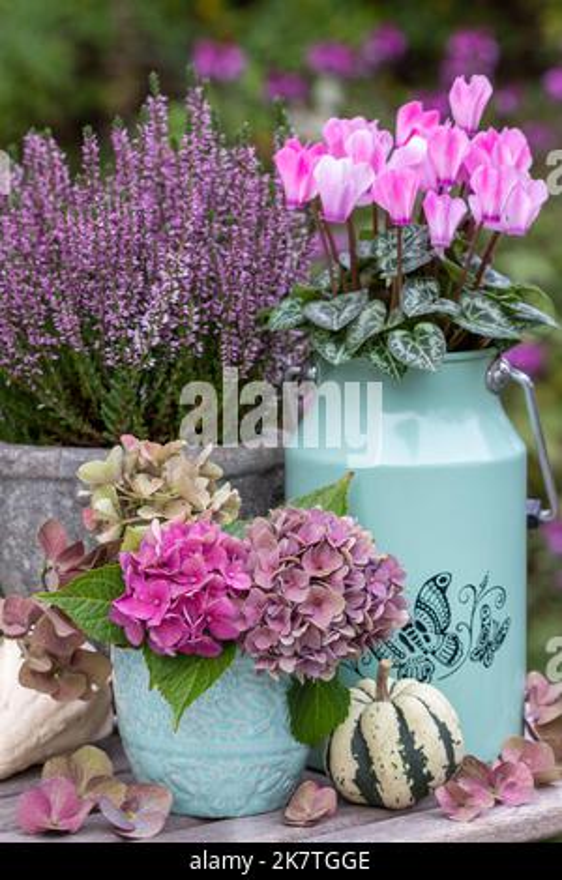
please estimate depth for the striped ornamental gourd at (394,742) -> 1663 millimeters
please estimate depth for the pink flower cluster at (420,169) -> 1722 millimeters
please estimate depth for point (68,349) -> 1842 millimeters
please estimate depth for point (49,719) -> 1764 millimeters
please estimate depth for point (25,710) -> 1759 millimeters
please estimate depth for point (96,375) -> 1825 millimeters
